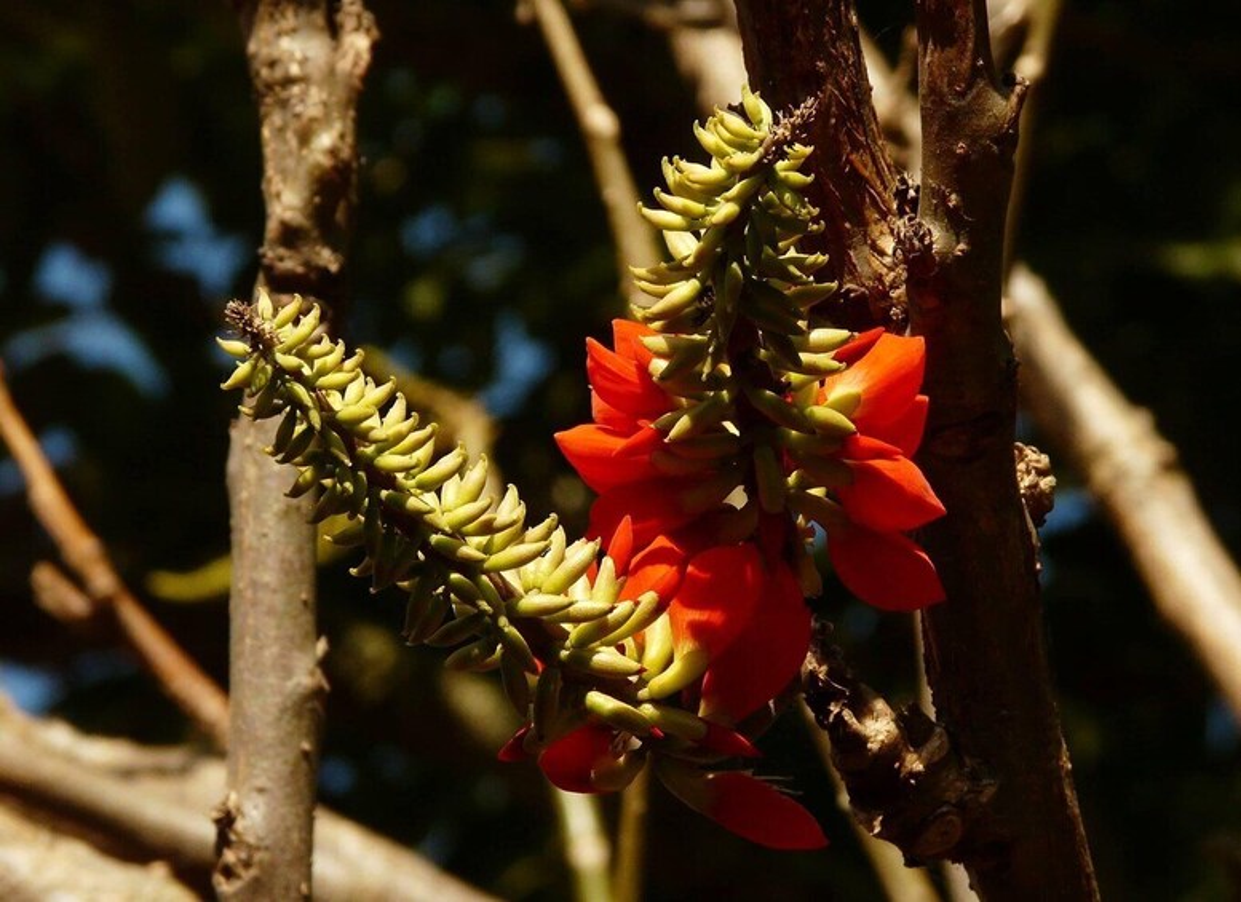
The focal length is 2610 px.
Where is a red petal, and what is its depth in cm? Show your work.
Position in the image: (746, 808)
Opposite edges: (658, 771), (826, 842)
Size in the image = √((826 − 658)² + (842 − 771)²) = 182 px
True size ≈ 3.9 cm
Distance from the camera = focal length × true size / size in the image = 2610 × 3.9 / 182 = 55.9 cm
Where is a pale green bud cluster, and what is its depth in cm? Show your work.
Position in the image: (459, 540)
Opposite edges: (229, 320), (689, 746)
Size in the image = √((689 − 229)² + (746 − 320)²) = 627 px
True size ≈ 12.9 cm
Distance from the camera = focal length × true size / size in the image = 2610 × 12.9 / 627 = 53.7 cm
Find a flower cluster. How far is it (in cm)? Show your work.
Position in the image: (663, 481)
Opposite edges: (408, 615), (919, 353)
Size in the image = √((919 − 408)² + (615 − 353)²) = 574 px
True size ≈ 12.0 cm
Distance from the camera = focal length × true size / size in the image = 2610 × 12.0 / 574 = 54.6 cm
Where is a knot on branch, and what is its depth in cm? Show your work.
Position in the image: (892, 760)
Opposite edges: (808, 655), (962, 853)
Size in the image = √((962 − 808)² + (853 − 655)²) = 251 px
True size ≈ 5.7 cm
Distance from the camera = focal length × true size / size in the image = 2610 × 5.7 / 251 = 59.3 cm
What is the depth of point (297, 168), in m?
0.774
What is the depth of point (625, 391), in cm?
56.2
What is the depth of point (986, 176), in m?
0.570
